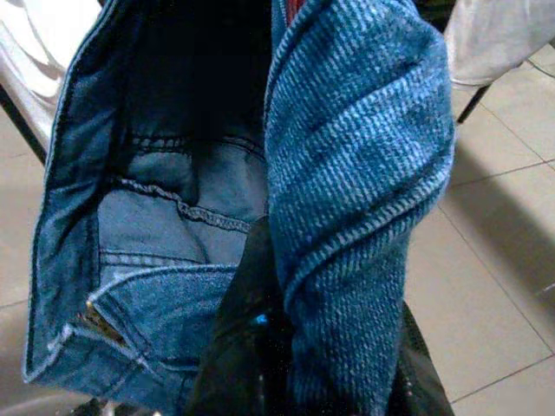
the denim at 355,172 observed depth: 5.4cm.
the surface at 71,171 observed depth: 15.0cm.
the surface at 140,335 observed depth: 12.2cm.
the surface at 75,379 observed depth: 13.1cm.
the surface at 88,232 observed depth: 16.1cm.
the surface at 282,94 observed depth: 6.1cm.
